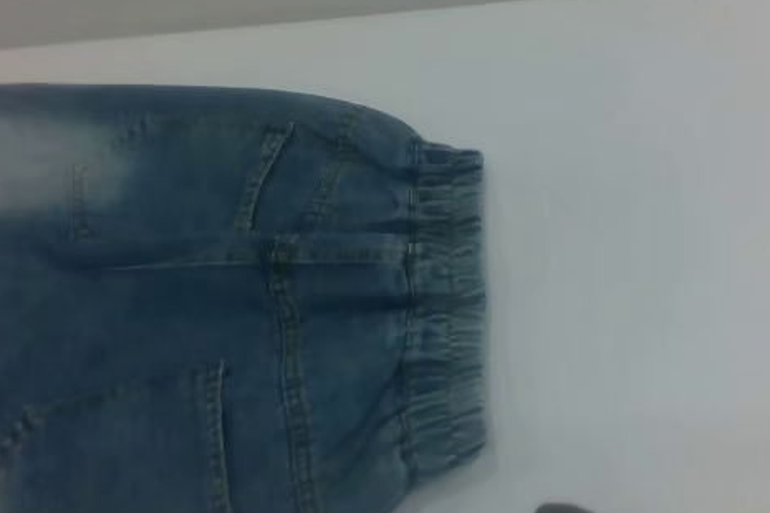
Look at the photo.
**Question:** Planning a pinch grasp: is the waistband narrower than the 0.08 metres finger gap?
**Answer:** Yep

